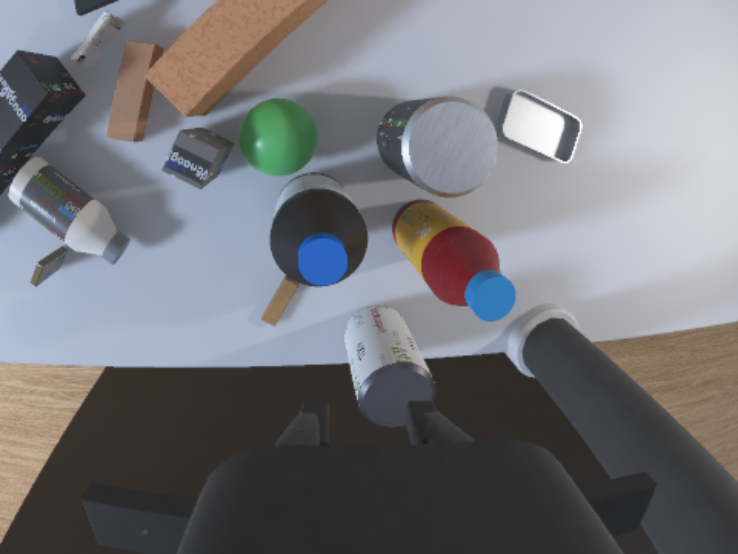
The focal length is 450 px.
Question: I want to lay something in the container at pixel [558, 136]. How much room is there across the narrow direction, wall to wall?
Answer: 5 centimetres.

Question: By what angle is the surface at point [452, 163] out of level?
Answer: 0°.

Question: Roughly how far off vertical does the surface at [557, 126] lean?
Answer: 90°.

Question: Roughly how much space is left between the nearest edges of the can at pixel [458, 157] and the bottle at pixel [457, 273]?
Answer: 2 centimetres.

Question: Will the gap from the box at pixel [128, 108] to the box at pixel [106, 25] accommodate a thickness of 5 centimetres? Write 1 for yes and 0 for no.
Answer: 0

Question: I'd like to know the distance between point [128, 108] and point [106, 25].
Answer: 8 centimetres.

